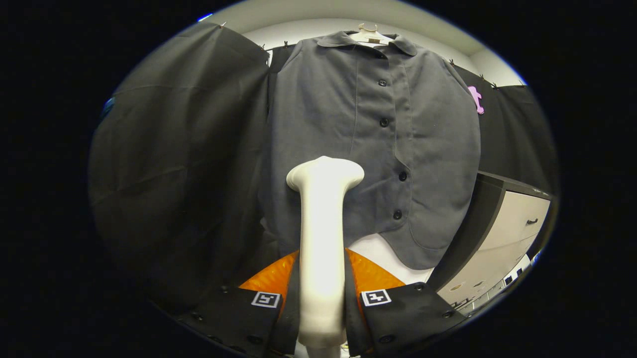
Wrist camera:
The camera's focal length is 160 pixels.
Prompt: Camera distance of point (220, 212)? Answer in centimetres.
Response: 70.6cm

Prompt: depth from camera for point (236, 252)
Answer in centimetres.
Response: 79.0cm

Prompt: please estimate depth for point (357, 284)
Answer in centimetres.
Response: 8.4cm

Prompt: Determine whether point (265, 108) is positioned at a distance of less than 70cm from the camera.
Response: nope

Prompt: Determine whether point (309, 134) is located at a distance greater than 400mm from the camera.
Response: nope

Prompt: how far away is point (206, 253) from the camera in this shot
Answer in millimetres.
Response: 599mm

